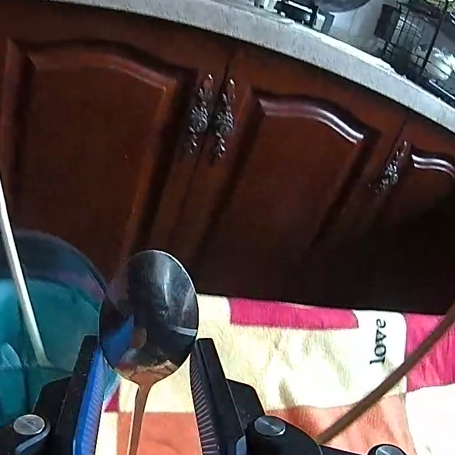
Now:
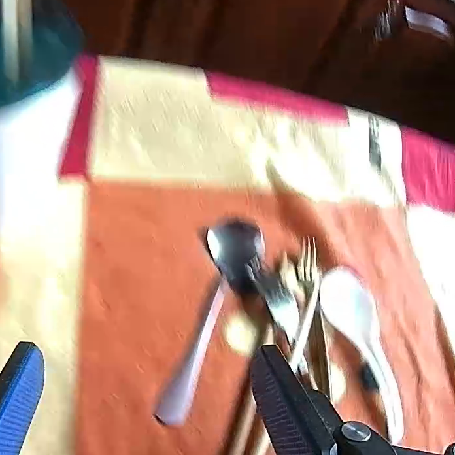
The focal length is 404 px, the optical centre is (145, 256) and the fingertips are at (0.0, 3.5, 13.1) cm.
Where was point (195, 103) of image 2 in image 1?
[217, 331]
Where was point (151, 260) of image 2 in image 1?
out of view
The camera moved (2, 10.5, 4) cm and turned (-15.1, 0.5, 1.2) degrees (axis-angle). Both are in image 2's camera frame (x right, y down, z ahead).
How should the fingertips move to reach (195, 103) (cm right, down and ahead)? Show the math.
In image 1: (217, 331)
Lens distortion: too large to triangulate
Estimated depth ~ 33.5 cm
Right of the camera ~ 4.3 cm
Down from the camera ~ -13.4 cm
Offset = (right, down, depth) - fingertips = (4.3, -13.4, 33.5) - (0.0, 3.5, 13.1) = (4.3, -16.9, 20.4) cm
Between the fingers? no
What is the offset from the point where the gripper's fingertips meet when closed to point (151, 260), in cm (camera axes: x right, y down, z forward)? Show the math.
In image 1: out of view, so can't triangulate
Estimated depth ~ 28.4 cm
Right of the camera = (x - centre x) * depth / focal length = (151 - 145) * 28.4 / 404 = 0.4 cm
Down from the camera = (y - centre y) * depth / focal length = (260 - 256) * 28.4 / 404 = 0.3 cm
Offset = (right, down, depth) - fingertips = (0.4, 0.3, 28.4) - (0.0, 3.5, 13.1) = (0.4, -3.2, 15.3) cm
Between the fingers? no
